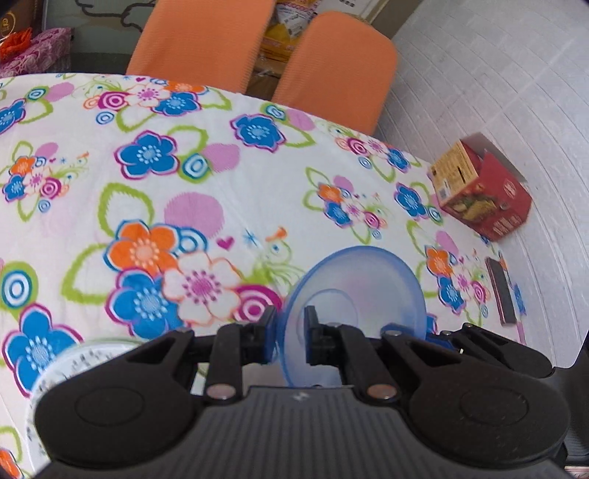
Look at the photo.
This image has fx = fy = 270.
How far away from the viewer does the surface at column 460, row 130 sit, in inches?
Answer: Roughly 28.2 inches
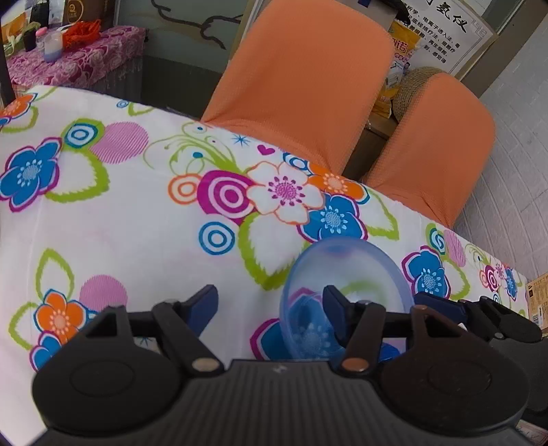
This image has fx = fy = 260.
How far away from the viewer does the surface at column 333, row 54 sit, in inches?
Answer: Roughly 19.7 inches
